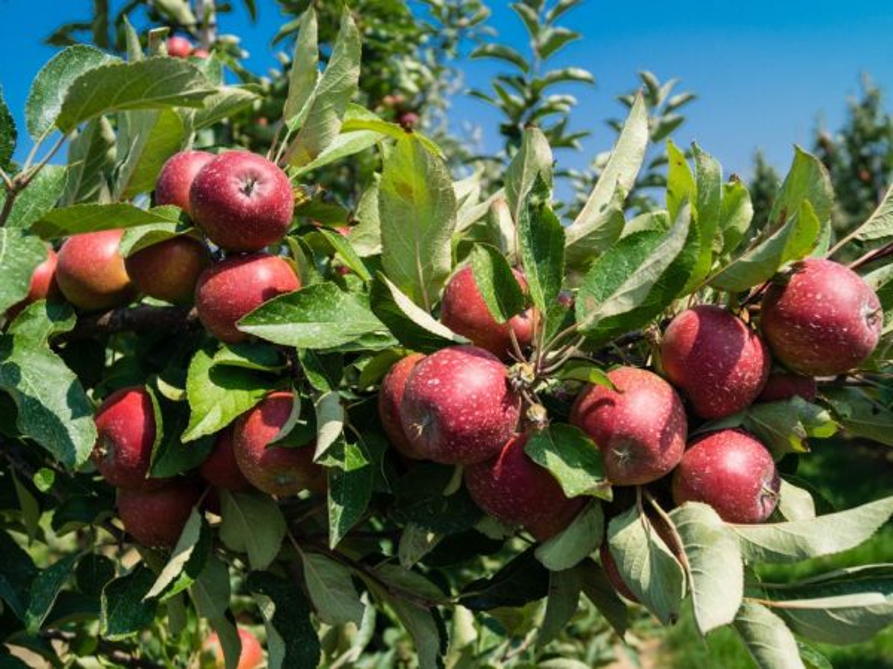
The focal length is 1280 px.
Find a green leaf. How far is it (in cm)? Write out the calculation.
Location: (415, 220)
Edges: (411, 136), (426, 308)
Size in pixels = sqrt((426 - 411)^2 + (308 - 136)^2) = 173 px
Actual size ≈ 10.8 cm
Depth = focal length * actual size / size in pixels = 1280 * 10.8 / 173 = 79.9 cm
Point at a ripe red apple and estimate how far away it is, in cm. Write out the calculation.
Location: (820, 318)
Edges: (761, 309), (880, 327)
Size in pixels = sqrt((880 - 761)^2 + (327 - 309)^2) = 120 px
Actual size ≈ 7.2 cm
Depth = focal length * actual size / size in pixels = 1280 * 7.2 / 120 = 76.8 cm
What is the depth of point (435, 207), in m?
0.798
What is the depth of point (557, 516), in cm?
80.5
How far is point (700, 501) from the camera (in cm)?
77.3
